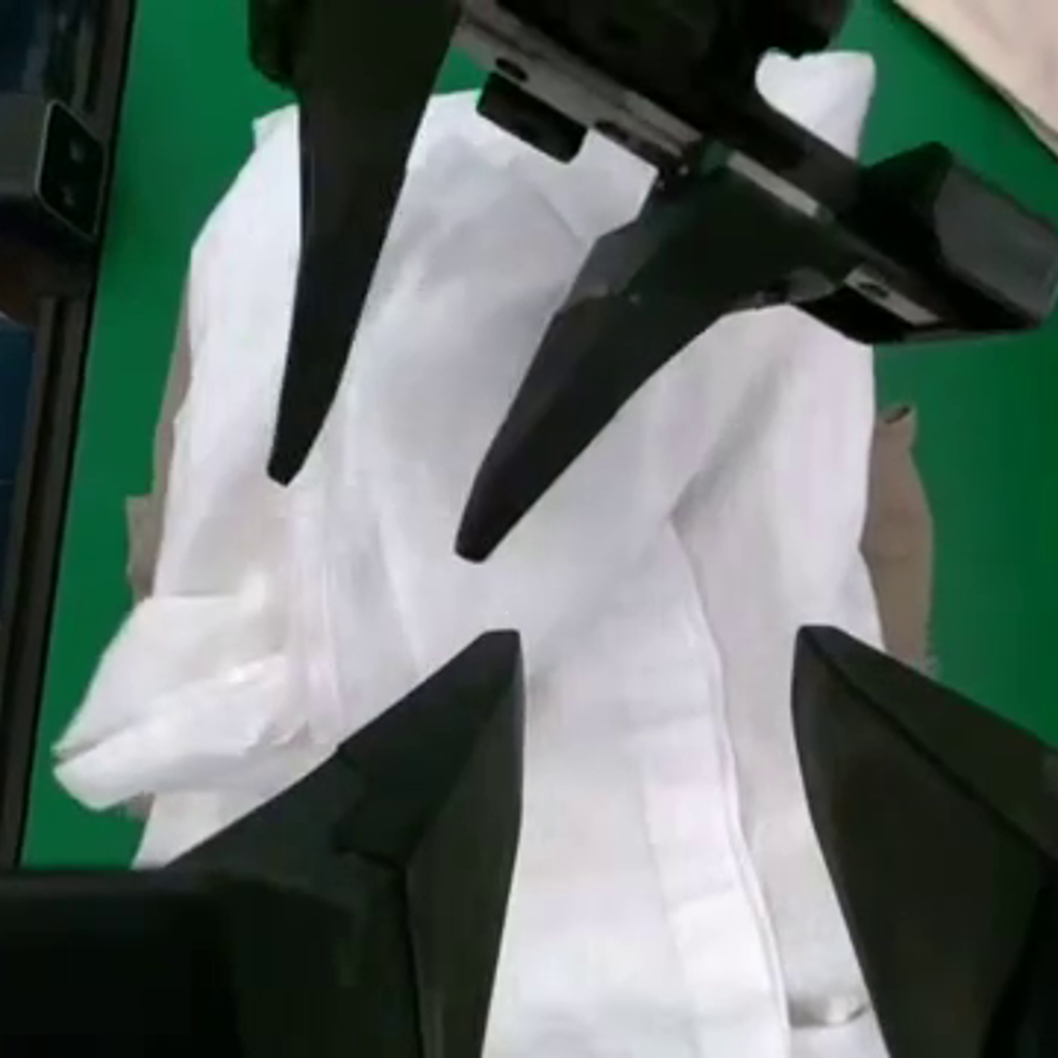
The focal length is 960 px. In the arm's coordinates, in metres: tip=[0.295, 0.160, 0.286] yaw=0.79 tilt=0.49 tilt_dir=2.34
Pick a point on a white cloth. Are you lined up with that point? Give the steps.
White cloth: pixel (680, 553)
Spot straight below the gripper: (589, 668)
Error right in the picture ≈ 0.028 m
Error up in the picture ≈ 0.035 m
Picture right, in the arm's axes = (cos(yaw), sin(yaw)) = (cos(0.79), sin(0.79)) = (0.704, 0.710)
Picture up, in the arm's axes = (-sin(yaw), cos(yaw)) = (-0.710, 0.704)
Move = error right * picture right + error up * picture up = 0.028 * (0.704, 0.710) + 0.035 * (-0.710, 0.704) = (-0.005, 0.045) m
Target = tip + move = (0.295, 0.160) + (-0.005, 0.045) = (0.290, 0.205) m
Distance to move = sqrt((-0.005)^2 + 0.045^2) = 0.045 m
Lined up (within 0.02 m)? 0.045 >= 0.02, so no
